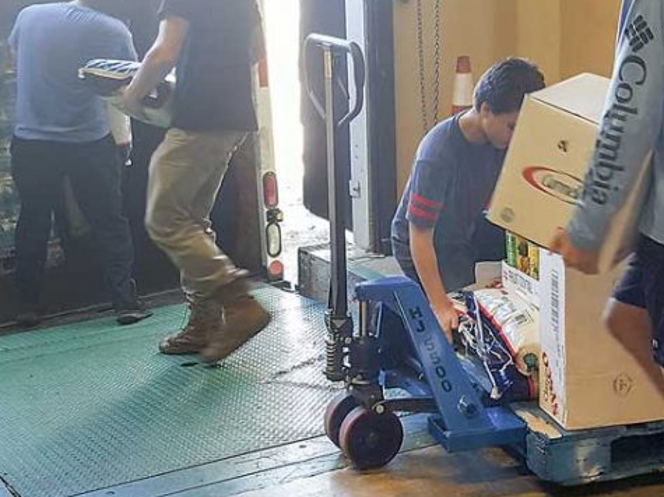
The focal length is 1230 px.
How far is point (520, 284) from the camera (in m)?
3.576
